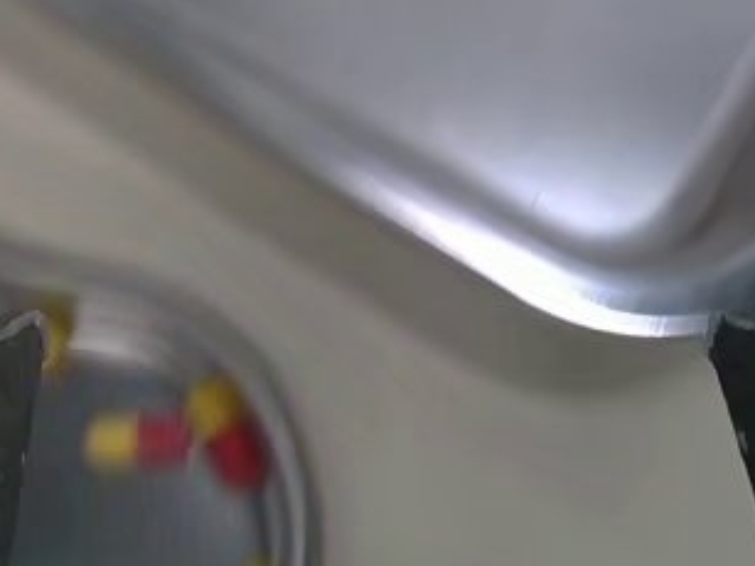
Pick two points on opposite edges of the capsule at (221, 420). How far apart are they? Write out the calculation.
Actual span ≈ 2.1 cm
Edges: (201, 381), (256, 486)
Span in the image = √((256 − 201)² + (486 − 381)²) = 119 px
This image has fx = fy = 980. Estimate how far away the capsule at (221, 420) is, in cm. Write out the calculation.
Depth = focal length × actual span / span in the image = 980 × 2.1 / 119 = 17.3 cm
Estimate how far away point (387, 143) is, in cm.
20.8
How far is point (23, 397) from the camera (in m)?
0.096
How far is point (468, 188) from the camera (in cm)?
20.4
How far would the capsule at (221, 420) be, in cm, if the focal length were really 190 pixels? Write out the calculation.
Depth = focal length × actual span / span in the image = 190 × 2.1 / 119 = 3.4 cm
